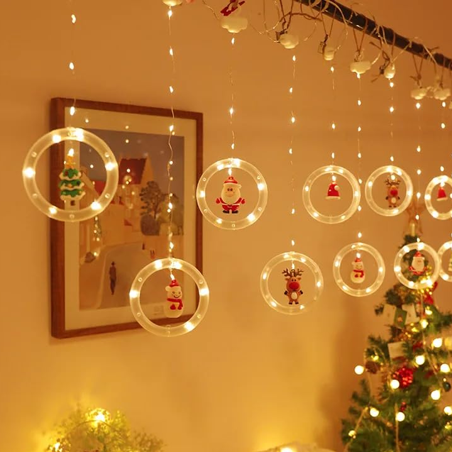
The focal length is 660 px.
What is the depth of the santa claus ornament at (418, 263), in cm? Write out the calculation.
Edge pixels: (417, 250), (417, 276)
Real size ≈ 9.3 cm
Size in the image = 276 - 250 = 26 px
Distance = focal length * real size / size in the image = 660 * 9.3 / 26 = 236.1 cm
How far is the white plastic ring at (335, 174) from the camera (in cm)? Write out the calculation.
Edge pixels: (331, 165), (331, 224)
Real size ≈ 19.2 cm
Size in the image = 224 - 165 = 59 px
Distance = focal length * real size / size in the image = 660 * 19.2 / 59 = 214.8 cm
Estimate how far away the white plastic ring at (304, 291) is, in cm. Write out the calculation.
Edge pixels: (259, 283), (323, 283)
Real size ≈ 19.4 cm
Size in the image = 323 - 259 = 64 px
Distance = focal length * real size / size in the image = 660 * 19.4 / 64 = 200.1 cm
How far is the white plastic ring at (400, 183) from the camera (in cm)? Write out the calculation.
Edge pixels: (389, 164), (389, 217)
Real size ≈ 18.4 cm
Size in the image = 217 - 164 = 53 px
Distance = focal length * real size / size in the image = 660 * 18.4 / 53 = 229.1 cm
